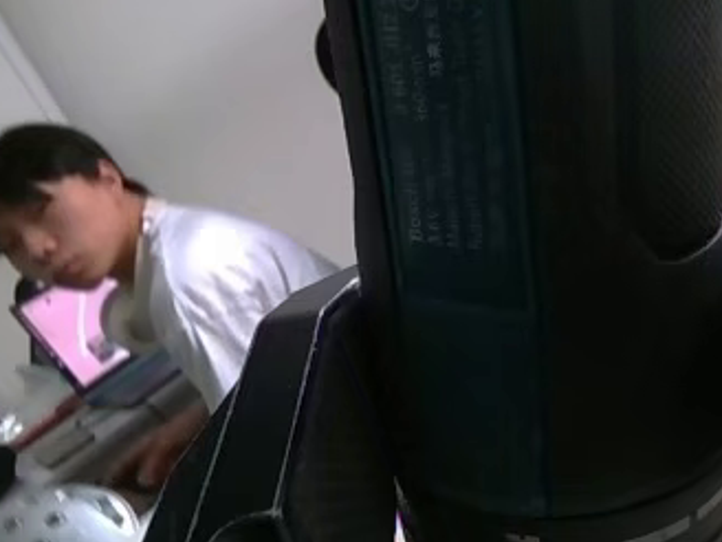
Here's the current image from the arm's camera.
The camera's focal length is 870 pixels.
Seen from the camera, the spot at 359,181 lies at a depth of 76 mm.
Seen from the camera, the spot at 390,507 lies at a depth of 88 mm.
Seen from the camera, the spot at 626,351 lies at a depth of 71 mm.
Seen from the camera, the spot at 40,265 lies at a depth of 1238 mm.
